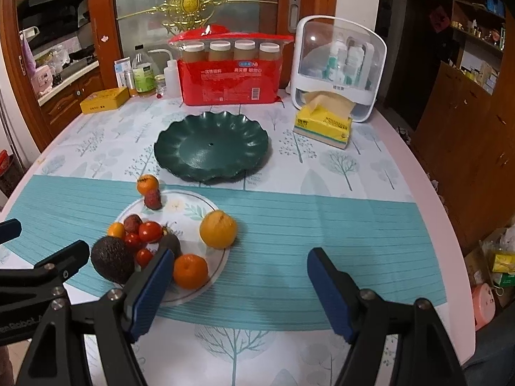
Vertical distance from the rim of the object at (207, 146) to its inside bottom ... 0.018 metres
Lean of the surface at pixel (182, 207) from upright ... 89 deg
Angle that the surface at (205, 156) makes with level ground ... 2 deg
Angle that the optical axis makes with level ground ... 48 deg
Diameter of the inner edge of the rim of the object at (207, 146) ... 0.220 metres
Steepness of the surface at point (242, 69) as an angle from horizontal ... 85 deg
